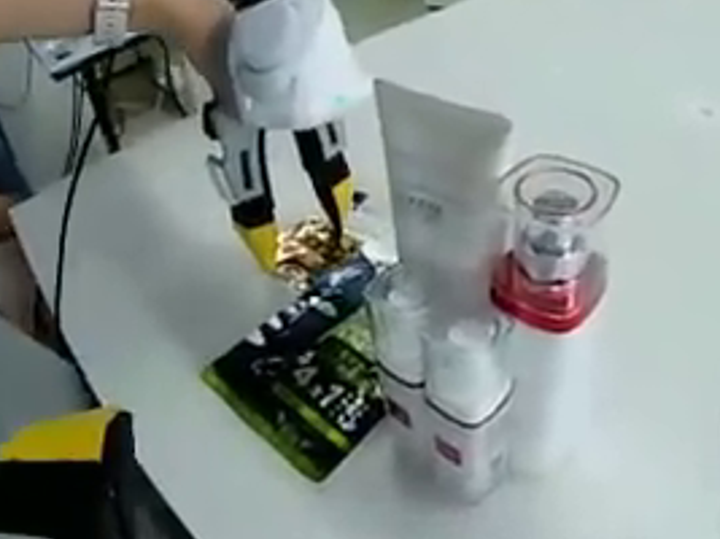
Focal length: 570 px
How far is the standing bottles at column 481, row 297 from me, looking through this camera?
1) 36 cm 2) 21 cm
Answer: 2
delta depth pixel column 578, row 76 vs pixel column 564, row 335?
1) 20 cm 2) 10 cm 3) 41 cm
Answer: 3
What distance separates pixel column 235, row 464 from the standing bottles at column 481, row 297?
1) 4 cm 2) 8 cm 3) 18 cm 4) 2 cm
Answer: 3
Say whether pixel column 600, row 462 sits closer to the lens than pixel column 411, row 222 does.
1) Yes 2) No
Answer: 2
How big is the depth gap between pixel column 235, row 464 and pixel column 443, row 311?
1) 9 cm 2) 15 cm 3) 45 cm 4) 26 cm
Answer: 1
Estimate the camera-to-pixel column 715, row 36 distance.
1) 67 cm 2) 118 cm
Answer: 1
